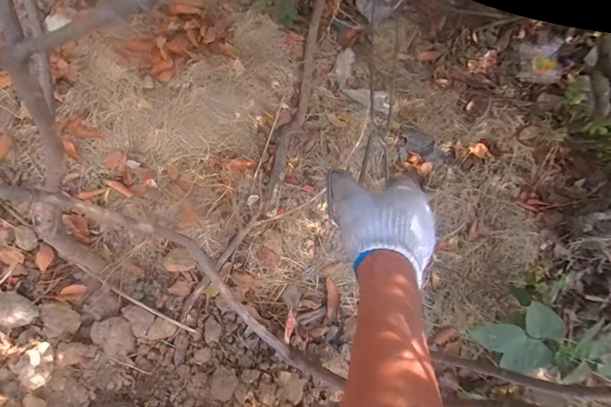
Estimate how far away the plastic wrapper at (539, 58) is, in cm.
75.9
